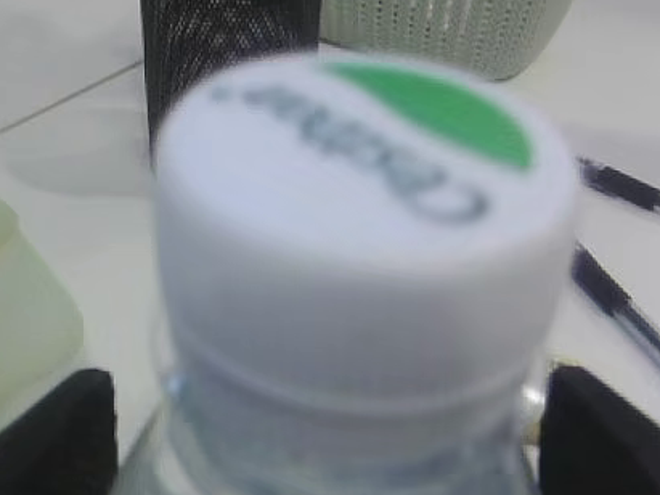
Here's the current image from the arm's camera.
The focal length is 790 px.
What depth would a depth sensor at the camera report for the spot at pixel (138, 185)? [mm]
373 millimetres

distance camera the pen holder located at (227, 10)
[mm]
313 millimetres

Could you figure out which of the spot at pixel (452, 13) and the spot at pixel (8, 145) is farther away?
The spot at pixel (452, 13)

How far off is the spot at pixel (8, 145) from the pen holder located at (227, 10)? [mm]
148 millimetres

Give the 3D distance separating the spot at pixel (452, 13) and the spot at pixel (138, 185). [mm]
221 millimetres

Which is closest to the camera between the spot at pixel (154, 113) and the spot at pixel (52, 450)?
The spot at pixel (52, 450)

